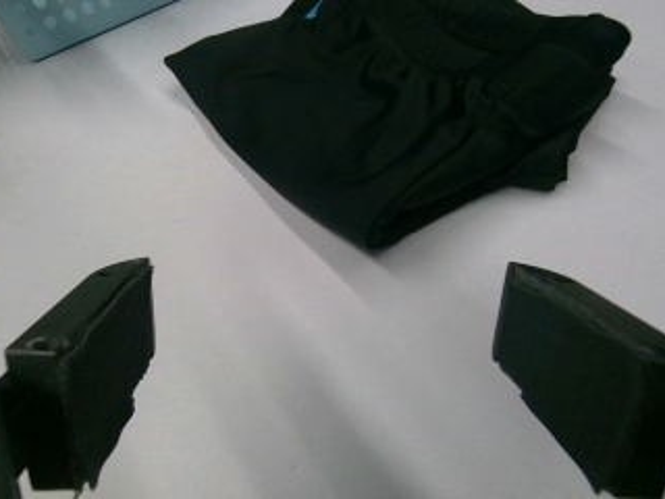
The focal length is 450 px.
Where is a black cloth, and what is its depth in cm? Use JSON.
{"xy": [395, 107], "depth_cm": 23.2}
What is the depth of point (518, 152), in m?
0.199
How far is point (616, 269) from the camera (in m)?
0.181
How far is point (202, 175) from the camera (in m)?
0.250
